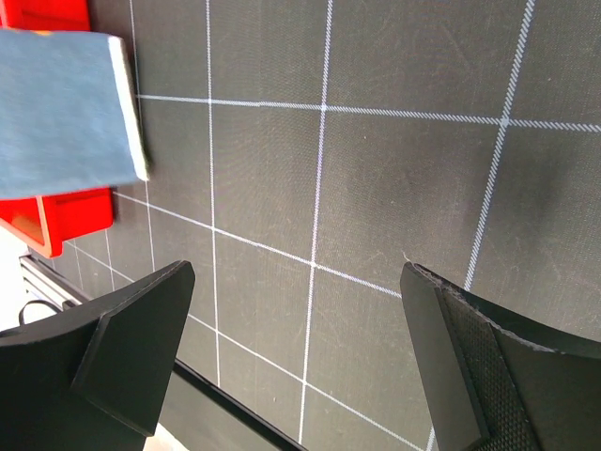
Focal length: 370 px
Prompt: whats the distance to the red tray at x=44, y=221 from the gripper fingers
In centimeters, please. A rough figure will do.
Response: Around 34 centimetres

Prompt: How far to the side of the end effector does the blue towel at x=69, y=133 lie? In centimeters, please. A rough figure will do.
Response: 21 centimetres left

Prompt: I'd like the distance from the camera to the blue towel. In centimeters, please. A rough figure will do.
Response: Around 33 centimetres

